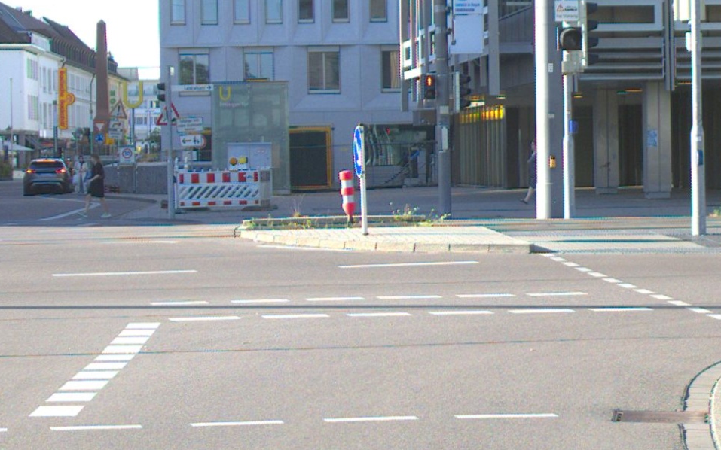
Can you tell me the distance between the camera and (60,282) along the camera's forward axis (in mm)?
25054

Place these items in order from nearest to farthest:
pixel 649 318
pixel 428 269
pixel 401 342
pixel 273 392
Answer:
1. pixel 273 392
2. pixel 401 342
3. pixel 649 318
4. pixel 428 269

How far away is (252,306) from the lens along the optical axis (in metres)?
22.0

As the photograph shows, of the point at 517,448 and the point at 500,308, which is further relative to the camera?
the point at 500,308

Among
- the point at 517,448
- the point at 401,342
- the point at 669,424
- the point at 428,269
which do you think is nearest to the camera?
the point at 517,448

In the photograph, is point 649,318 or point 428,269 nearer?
point 649,318

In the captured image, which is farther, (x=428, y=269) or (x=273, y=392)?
(x=428, y=269)

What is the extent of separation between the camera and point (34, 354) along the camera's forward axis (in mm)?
17847

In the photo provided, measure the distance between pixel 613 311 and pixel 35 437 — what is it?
30.0 ft

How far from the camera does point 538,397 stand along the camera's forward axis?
14605 millimetres

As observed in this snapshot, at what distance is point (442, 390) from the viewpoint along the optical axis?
48.8 ft

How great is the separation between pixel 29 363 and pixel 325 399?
3.30 m

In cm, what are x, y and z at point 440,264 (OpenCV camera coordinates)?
(84, 41, 2699)

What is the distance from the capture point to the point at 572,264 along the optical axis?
1049 inches

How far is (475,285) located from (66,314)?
460cm

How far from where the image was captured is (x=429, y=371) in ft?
53.0

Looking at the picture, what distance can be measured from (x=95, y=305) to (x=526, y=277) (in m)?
4.96

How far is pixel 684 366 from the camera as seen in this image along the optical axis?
16384 mm

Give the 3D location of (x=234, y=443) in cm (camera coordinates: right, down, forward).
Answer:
(-61, 106, 1263)

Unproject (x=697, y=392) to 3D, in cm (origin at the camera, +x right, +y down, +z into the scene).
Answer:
(194, 96, 1488)

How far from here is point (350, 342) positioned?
1845 cm

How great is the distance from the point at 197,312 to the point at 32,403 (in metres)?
6.96

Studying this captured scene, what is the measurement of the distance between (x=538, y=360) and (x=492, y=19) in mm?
50178
